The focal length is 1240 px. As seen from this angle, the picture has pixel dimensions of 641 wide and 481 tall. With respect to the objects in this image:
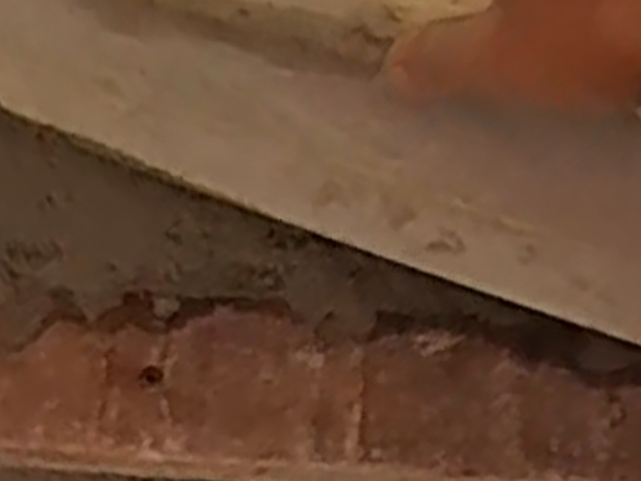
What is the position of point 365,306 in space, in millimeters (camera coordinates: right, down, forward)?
(15, 22, 410)

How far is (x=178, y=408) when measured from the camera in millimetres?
398

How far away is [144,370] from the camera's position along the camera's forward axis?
0.402 meters

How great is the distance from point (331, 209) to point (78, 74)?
9.9 centimetres

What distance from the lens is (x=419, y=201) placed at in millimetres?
401

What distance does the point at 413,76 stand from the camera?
15.15 inches

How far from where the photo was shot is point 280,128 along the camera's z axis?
410mm

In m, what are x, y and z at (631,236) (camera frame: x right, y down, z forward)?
(0.099, -0.001, 0.388)

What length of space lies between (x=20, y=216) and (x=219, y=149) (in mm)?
70

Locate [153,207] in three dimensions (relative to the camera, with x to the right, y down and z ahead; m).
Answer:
(-0.056, -0.011, 0.424)

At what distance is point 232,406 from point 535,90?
13.8 cm

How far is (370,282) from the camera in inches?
16.28

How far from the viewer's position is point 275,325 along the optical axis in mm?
402

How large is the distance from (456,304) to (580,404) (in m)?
0.052

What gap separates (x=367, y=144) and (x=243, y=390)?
0.089 meters

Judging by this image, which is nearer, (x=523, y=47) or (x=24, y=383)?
(x=523, y=47)

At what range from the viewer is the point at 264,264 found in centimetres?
41.5

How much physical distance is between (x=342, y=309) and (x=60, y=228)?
9.7 cm

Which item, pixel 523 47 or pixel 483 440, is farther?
pixel 483 440

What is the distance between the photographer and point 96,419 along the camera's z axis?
0.395m
